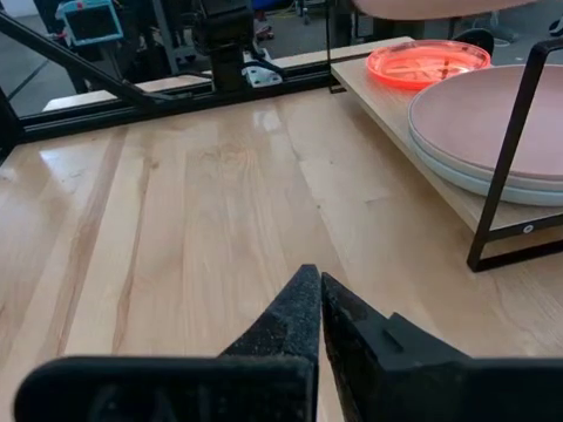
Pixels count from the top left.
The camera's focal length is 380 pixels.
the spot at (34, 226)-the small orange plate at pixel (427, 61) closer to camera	the spot at (34, 226)
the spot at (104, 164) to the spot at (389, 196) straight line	37.1 centimeters
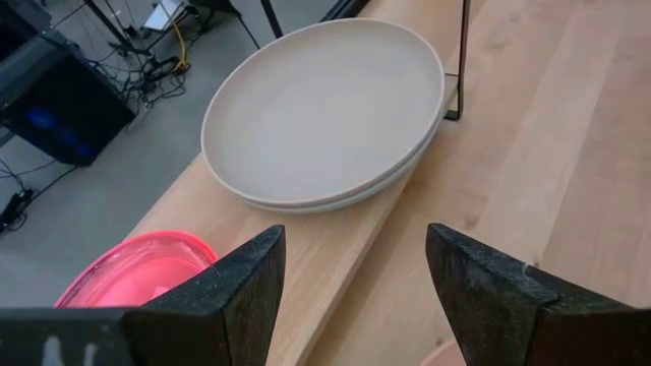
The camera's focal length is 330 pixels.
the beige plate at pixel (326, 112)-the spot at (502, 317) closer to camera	the spot at (502, 317)
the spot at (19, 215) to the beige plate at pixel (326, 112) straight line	245.9 centimeters
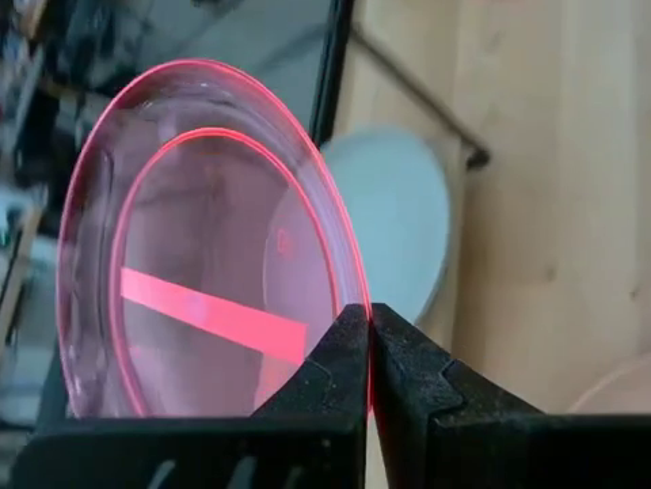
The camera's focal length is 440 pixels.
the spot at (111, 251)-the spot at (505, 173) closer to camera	the spot at (111, 251)
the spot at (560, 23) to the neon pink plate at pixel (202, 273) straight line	33.4 centimeters
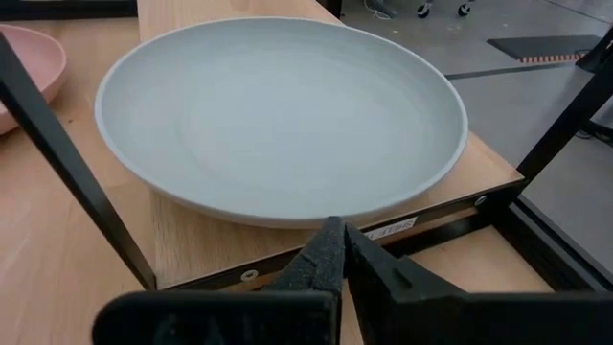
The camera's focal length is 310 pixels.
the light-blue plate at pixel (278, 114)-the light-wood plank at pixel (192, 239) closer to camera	the light-wood plank
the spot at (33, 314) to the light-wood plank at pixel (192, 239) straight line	8.9 centimeters
